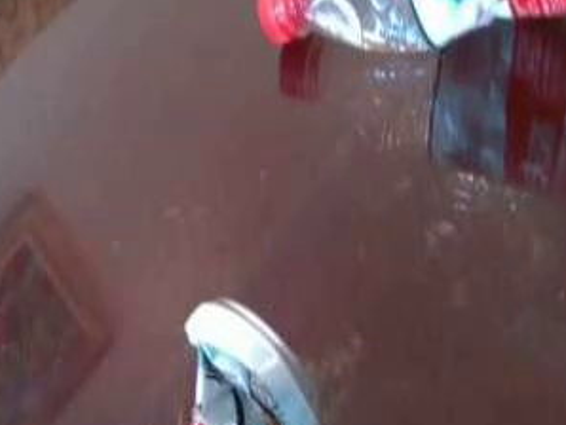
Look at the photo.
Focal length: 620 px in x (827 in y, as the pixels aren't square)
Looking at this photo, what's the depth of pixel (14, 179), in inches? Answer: 17.7 inches.
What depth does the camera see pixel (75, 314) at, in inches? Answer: 13.2 inches.
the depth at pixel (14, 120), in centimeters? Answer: 50.5 centimeters.
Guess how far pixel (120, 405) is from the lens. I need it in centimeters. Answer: 28.5 centimeters.
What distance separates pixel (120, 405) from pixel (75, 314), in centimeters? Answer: 7.0 centimeters.
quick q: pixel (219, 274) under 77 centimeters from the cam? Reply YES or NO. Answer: YES.
